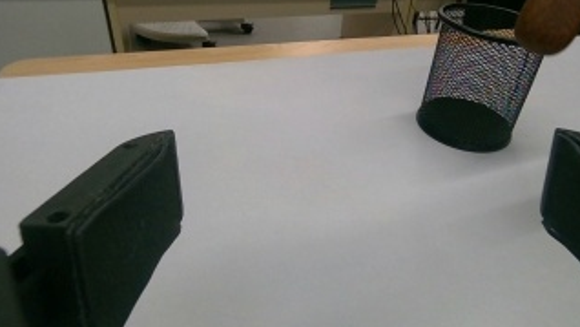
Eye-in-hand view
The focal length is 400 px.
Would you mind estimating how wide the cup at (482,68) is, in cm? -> 7.7
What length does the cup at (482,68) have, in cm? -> 12.4
